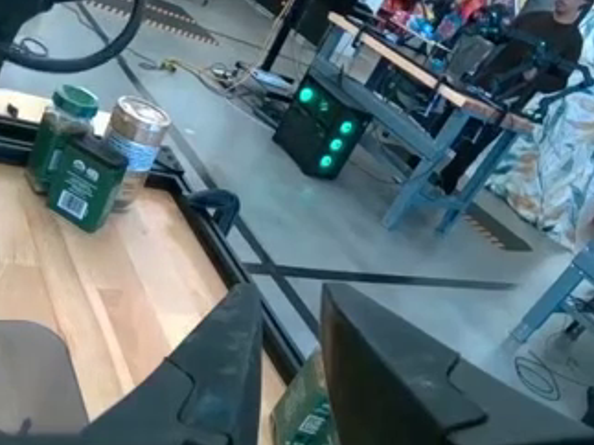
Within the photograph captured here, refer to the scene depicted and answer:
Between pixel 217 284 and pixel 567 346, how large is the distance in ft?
10.530

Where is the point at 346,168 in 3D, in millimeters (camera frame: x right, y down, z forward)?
(327, -373, 4163)

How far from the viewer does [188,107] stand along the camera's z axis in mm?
3671

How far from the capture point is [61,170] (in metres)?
0.560

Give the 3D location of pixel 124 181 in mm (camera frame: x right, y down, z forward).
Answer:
(-184, -44, 615)

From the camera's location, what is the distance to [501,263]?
4.061 metres

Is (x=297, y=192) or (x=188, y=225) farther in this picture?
(x=297, y=192)

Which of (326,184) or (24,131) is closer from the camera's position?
(24,131)

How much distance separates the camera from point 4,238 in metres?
0.506

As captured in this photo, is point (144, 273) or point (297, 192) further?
point (297, 192)

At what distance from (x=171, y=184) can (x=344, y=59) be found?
3.514 metres

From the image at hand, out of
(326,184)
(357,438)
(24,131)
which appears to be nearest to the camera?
(357,438)

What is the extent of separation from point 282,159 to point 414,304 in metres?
1.316

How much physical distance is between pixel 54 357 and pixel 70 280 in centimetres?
20.4

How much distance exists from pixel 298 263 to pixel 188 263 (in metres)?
2.047

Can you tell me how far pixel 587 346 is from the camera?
11.589ft

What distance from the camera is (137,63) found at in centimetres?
388.5

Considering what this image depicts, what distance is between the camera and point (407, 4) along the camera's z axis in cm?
447.8

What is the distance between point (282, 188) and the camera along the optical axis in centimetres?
332.9

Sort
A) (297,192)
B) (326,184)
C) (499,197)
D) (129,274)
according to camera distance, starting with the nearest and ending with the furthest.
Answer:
(129,274) → (297,192) → (326,184) → (499,197)

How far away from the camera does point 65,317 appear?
46.6cm

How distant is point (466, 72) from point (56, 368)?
362.8cm

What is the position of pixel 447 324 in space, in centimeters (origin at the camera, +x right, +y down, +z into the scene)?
(69.6, 47.8, 290.4)
